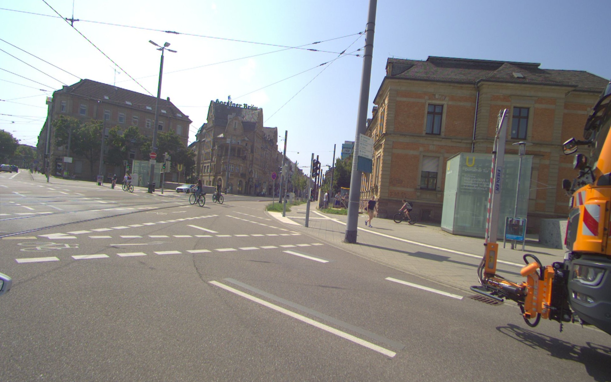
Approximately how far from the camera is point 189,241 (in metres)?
8.12

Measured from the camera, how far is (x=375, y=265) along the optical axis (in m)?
8.01

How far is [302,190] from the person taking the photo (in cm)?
6178

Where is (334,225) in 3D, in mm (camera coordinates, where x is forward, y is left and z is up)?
(16694, -1464, -1327)

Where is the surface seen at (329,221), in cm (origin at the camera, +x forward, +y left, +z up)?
(1884, -135, -125)

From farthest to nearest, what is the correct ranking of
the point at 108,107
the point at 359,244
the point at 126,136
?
the point at 108,107, the point at 126,136, the point at 359,244

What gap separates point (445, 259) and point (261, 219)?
9.91 meters

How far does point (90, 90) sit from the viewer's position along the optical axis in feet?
207

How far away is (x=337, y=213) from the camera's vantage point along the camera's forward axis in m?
25.6

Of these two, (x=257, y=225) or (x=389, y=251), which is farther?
(x=257, y=225)

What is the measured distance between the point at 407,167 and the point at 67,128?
5606cm

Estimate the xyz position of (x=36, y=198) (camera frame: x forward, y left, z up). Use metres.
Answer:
(14.72, 12.68, 0.05)

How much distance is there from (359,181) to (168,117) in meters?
70.7

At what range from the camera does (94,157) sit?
206 feet

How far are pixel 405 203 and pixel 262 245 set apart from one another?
18696mm

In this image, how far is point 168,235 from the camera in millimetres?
8567

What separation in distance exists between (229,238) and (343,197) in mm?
26508

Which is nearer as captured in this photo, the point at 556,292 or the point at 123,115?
the point at 556,292

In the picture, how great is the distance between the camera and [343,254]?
29.5 feet

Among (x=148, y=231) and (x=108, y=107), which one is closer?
(x=148, y=231)

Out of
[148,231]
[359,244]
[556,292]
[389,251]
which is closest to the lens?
[556,292]

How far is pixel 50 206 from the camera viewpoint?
11657 millimetres

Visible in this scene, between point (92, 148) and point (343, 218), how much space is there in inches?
2084
